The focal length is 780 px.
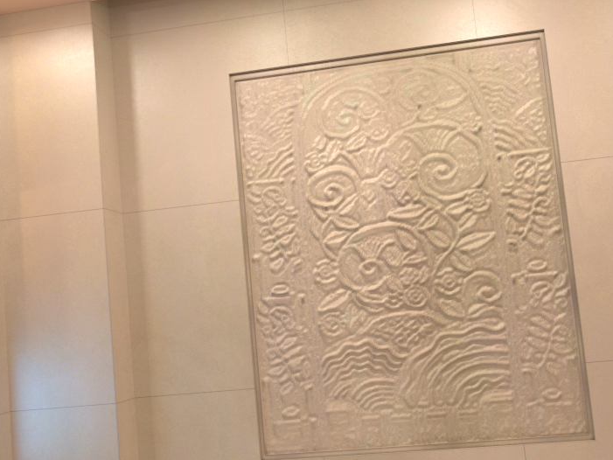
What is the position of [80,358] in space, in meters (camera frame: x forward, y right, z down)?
(2.55, -0.74, 0.42)

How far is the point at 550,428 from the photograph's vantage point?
2.44 m

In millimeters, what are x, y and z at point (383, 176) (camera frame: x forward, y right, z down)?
(2612, 259, -181)

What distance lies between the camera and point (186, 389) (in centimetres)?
263

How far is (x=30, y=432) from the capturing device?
8.38ft

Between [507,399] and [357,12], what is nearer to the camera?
[507,399]

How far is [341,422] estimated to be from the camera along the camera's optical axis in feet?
8.39

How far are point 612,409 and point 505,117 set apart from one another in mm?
989

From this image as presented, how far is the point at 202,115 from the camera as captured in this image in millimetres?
2715

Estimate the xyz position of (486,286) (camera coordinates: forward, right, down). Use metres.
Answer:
(2.52, 0.59, 0.18)

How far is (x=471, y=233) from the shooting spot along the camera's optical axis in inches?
100

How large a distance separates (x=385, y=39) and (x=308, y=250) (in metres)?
0.76

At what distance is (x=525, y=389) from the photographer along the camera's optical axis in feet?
8.09

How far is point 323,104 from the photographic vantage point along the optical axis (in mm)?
2672

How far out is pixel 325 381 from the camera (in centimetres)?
258

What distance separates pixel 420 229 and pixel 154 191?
3.06 feet

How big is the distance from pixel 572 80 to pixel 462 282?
29.4 inches

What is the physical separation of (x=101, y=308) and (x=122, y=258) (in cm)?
22

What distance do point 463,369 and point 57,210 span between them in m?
1.45

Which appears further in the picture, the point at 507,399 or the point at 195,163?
the point at 195,163

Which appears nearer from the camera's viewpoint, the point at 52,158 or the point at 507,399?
the point at 507,399
